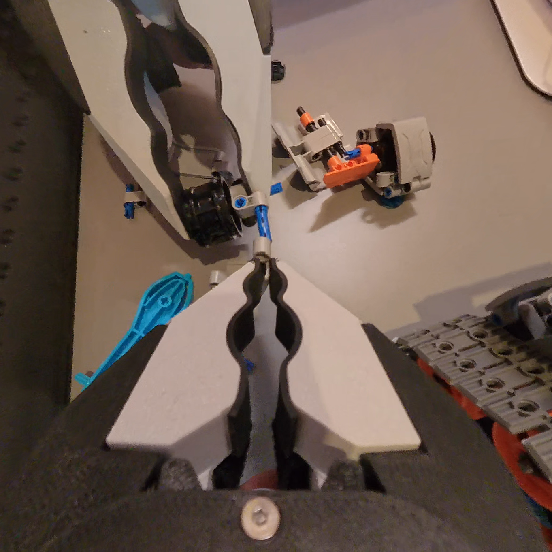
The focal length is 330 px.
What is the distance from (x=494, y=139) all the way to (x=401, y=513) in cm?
27.2

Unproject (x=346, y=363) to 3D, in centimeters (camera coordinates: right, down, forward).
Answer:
(1.7, 2.3, 8.1)

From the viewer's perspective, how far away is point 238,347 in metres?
0.10

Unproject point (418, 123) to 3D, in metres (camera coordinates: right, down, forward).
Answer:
(0.081, -0.085, 0.194)

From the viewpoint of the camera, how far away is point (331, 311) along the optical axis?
0.328 feet

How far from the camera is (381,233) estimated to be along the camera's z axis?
21.1cm

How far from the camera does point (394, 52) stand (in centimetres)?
27.8

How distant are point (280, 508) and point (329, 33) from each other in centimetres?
33.6

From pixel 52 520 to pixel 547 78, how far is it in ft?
1.22

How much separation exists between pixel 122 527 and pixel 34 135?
246 millimetres

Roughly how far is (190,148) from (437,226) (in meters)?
0.17

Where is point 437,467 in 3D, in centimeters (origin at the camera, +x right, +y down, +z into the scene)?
(3.0, 3.6, 5.9)

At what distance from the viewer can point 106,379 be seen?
0.242 ft

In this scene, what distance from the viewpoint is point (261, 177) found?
15.0cm

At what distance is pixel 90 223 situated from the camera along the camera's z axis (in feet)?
0.68

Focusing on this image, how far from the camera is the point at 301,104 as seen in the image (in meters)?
0.25

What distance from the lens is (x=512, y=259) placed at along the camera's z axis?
0.21 m

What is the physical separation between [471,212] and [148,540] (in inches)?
9.45
